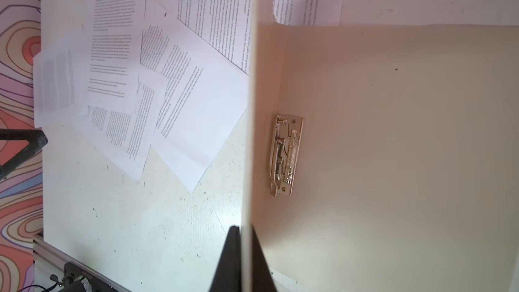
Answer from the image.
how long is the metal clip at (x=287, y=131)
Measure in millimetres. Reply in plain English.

around 98 mm

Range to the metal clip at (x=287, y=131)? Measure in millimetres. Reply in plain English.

I'd estimate 269 mm.

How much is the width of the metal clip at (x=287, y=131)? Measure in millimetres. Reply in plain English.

34 mm

